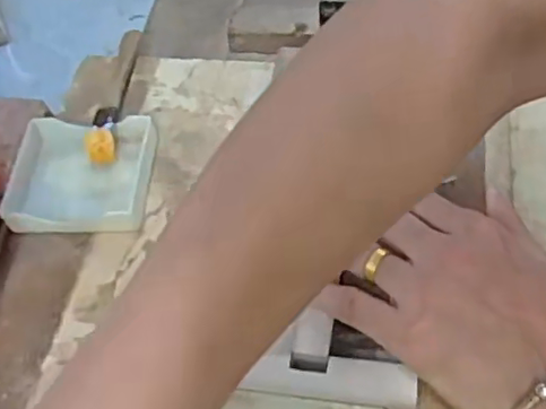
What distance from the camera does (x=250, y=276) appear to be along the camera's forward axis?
0.603 feet

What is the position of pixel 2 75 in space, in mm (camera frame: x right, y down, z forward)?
(-209, -100, 529)

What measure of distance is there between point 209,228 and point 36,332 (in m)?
0.20

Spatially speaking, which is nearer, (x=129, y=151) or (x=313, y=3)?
(x=129, y=151)

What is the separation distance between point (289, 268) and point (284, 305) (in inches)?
0.44

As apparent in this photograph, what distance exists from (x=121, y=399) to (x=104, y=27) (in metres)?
0.42

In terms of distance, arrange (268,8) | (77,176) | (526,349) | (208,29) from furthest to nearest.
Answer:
1. (208,29)
2. (268,8)
3. (77,176)
4. (526,349)

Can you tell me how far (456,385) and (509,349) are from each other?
26 mm

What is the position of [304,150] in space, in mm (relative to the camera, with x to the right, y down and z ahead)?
(9, -15, 186)

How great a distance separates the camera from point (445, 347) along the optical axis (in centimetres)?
26.8

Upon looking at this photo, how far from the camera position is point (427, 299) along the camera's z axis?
10.90 inches

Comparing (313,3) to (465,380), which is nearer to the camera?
(465,380)

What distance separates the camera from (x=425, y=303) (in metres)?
0.28

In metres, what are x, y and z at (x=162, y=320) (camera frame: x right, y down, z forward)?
(-0.030, 0.031, 0.182)

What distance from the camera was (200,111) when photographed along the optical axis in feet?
1.39

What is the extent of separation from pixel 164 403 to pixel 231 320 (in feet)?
0.09

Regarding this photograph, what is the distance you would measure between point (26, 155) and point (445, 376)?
0.893 ft

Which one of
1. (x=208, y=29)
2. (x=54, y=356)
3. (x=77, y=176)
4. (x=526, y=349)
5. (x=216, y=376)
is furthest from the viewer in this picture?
(x=208, y=29)

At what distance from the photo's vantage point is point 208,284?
18.3 centimetres

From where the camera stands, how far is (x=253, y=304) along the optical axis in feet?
0.60

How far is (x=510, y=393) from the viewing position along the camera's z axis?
261 mm

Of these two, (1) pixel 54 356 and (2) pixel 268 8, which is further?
(2) pixel 268 8

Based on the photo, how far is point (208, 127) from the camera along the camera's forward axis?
16.32 inches
